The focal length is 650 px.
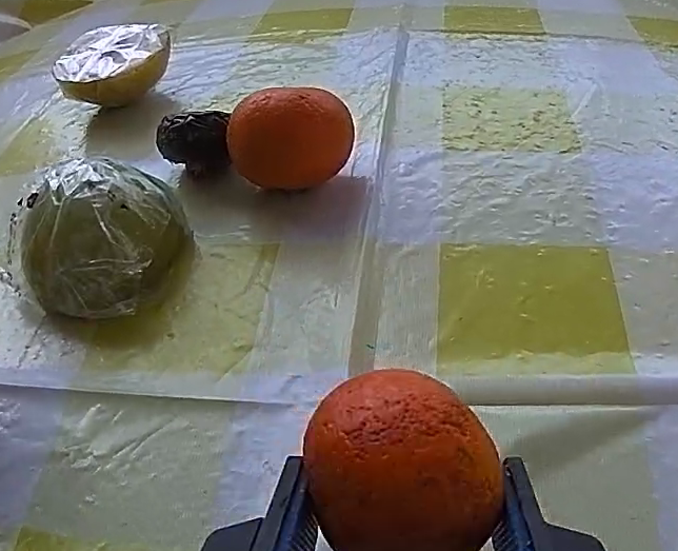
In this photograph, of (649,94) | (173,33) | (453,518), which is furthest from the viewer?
(173,33)

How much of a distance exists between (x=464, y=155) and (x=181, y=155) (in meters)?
0.111

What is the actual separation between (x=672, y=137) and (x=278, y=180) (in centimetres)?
16.7

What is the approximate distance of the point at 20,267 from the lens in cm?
20.6

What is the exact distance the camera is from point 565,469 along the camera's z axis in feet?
0.494

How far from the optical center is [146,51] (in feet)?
0.983

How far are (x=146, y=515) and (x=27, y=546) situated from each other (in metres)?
0.037

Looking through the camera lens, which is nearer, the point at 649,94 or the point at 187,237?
the point at 187,237

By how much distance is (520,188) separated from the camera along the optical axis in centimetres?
23.2

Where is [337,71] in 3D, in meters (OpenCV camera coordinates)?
(-0.002, -0.103, 0.316)

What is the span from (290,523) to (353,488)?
0.012m

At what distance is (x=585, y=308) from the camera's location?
7.36 inches

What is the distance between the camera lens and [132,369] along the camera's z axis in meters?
0.191

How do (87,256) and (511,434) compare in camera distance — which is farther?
(87,256)

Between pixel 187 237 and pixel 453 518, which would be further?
pixel 187 237

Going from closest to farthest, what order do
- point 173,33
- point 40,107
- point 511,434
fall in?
point 511,434, point 40,107, point 173,33

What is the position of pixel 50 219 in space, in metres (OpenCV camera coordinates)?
(-0.095, -0.019, 0.197)

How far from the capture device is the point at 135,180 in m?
0.213

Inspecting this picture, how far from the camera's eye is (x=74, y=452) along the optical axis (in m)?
0.172

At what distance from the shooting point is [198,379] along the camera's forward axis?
0.609 ft

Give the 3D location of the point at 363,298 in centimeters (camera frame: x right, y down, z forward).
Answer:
(0.8, 0.7, 20.1)

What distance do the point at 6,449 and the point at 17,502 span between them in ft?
0.065

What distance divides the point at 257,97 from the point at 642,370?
156 millimetres
